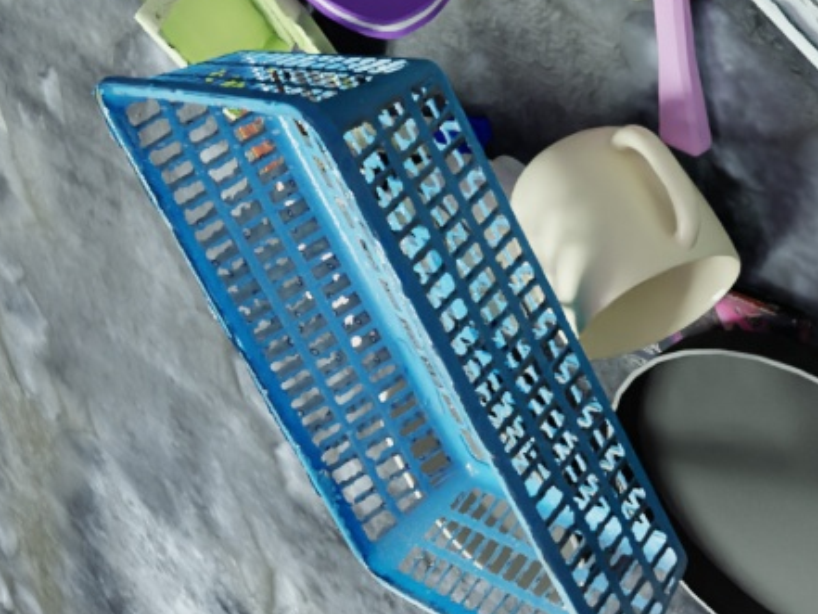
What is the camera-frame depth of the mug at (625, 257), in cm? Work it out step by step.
Edge pixels: (574, 134), (677, 334)
True span across the view ≈ 11.6 cm
Apparent span = √((677 − 574)² + (334 − 134)²) = 225 px
Focal length ≈ 1700 px
Distance = focal length × true span / apparent span = 1700 × 11.6 / 225 = 87.6 cm
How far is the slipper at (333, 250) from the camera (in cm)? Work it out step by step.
Edge pixels: (321, 153), (353, 352)
True span across the view ≈ 13.2 cm
Apparent span = √((353 − 321)² + (352 − 153)²) = 202 px
Distance = focal length × true span / apparent span = 1700 × 13.2 / 202 = 111.1 cm
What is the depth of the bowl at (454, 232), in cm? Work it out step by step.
Edge pixels: (456, 147), (490, 322)
True span across the view ≈ 10.2 cm
Apparent span = √((490 − 456)² + (322 − 147)²) = 178 px
Distance = focal length × true span / apparent span = 1700 × 10.2 / 178 = 97.4 cm
